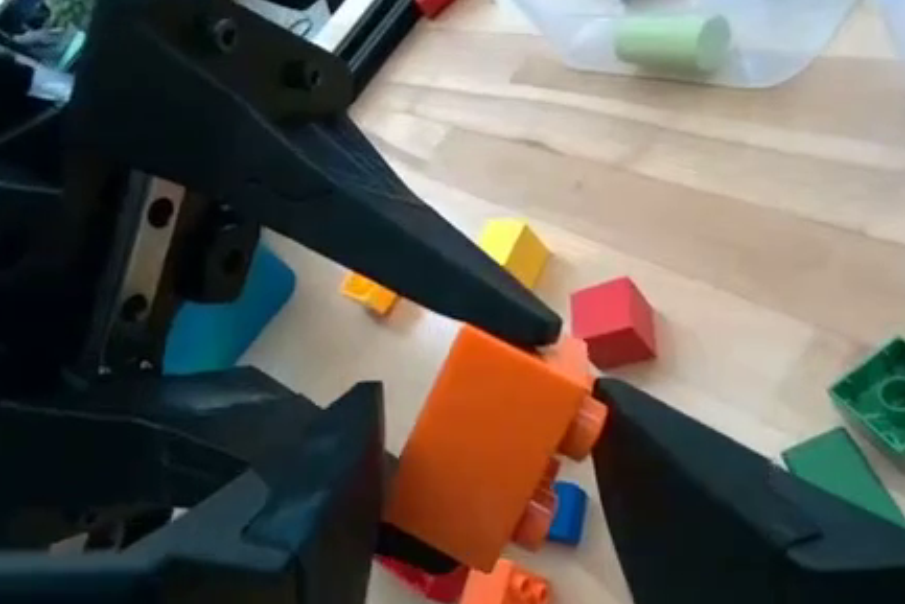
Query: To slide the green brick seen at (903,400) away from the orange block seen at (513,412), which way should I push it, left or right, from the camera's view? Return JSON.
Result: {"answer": "right"}
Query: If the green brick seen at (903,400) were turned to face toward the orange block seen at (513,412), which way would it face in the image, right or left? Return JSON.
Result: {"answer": "left"}
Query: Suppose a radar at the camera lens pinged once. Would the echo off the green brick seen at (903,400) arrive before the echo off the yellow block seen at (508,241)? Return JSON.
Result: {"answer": "yes"}
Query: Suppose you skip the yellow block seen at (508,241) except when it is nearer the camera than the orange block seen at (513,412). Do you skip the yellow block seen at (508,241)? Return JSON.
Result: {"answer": "yes"}
